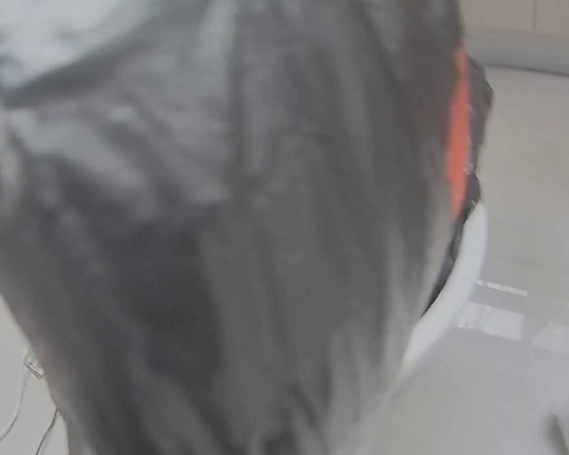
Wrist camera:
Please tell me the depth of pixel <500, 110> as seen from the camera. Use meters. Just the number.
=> 0.546
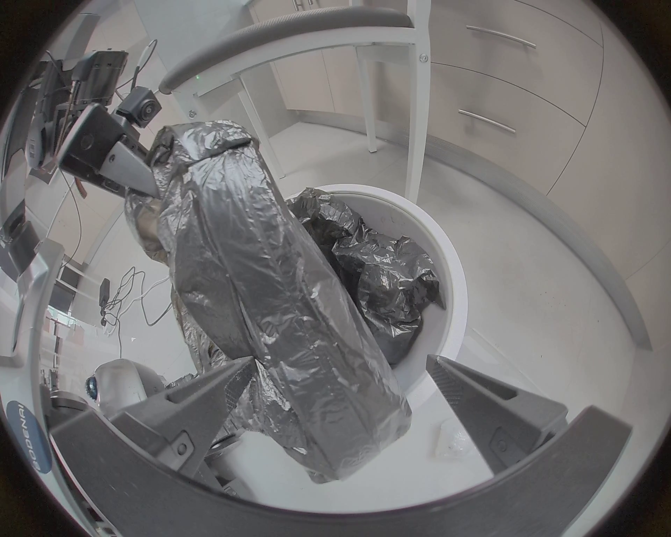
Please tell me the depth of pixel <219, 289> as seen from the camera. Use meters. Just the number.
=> 0.074
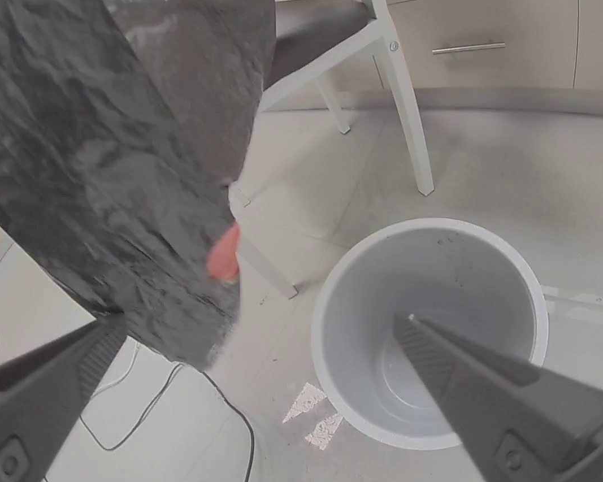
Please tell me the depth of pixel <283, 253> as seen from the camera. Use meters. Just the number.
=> 0.711
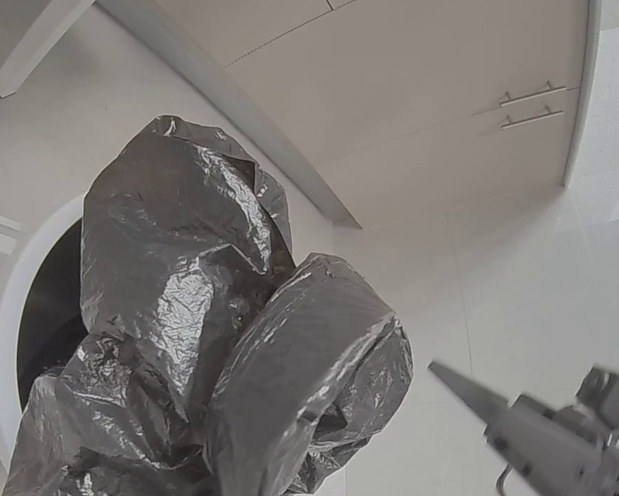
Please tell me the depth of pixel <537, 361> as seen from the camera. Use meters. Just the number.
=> 0.926
